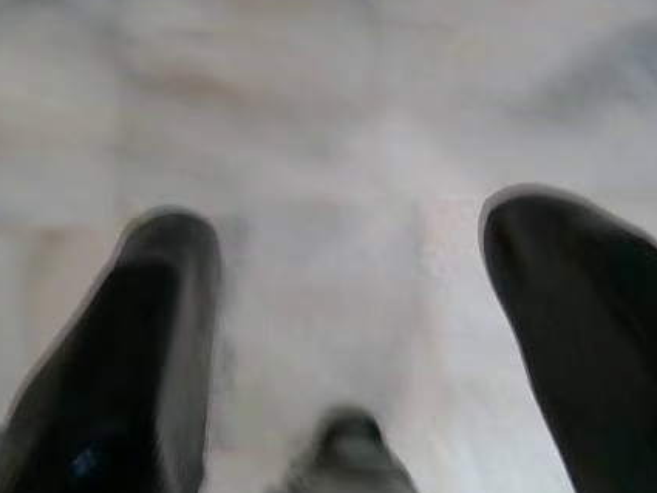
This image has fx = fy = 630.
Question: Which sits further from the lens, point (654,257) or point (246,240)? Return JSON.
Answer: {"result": "point (246,240)"}

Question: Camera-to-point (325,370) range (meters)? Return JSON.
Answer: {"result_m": 0.640}

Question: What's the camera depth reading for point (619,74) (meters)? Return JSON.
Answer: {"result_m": 0.665}

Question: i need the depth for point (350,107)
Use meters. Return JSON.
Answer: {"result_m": 0.670}

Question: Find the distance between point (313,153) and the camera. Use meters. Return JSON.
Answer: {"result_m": 0.666}

